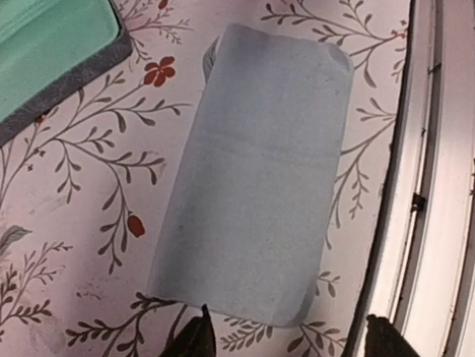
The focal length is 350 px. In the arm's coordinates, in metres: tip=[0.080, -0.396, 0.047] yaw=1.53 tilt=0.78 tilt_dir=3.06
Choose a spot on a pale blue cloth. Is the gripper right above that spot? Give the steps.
Pale blue cloth: pixel (241, 246)
Going straight down, the gripper lands at: (285, 317)
Error right in the picture ≈ -0.018 m
Error up in the picture ≈ 0.030 m
Picture right, in the arm's axes = (cos(yaw), sin(yaw)) = (cos(1.53), sin(1.53)) = (0.041, 0.999)
Picture up, in the arm's axes = (-sin(yaw), cos(yaw)) = (-0.999, 0.041)
Move = error right × picture right + error up × picture up = -0.018 × (0.041, 0.999) + 0.030 × (-0.999, 0.041) = (-0.031, -0.017) m
Target = tip + move = (0.080, -0.396) + (-0.031, -0.017) = (0.049, -0.413) m
Distance to move = √((-0.031)² + (-0.017)²) = 0.035 m
Lined up (within 0.02 m)? 0.035 ≥ 0.02, so no
